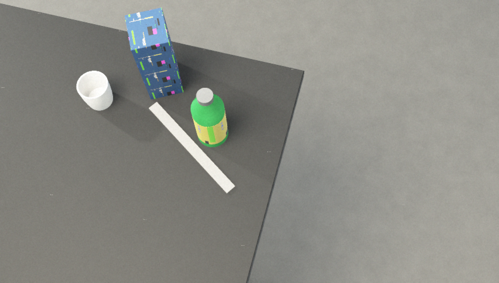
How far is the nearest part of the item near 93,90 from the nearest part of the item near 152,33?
~7.1cm.
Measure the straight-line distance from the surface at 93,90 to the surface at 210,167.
~30.4cm.
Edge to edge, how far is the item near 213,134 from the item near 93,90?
~18.7cm.
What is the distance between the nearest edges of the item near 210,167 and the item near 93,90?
~7.8cm.
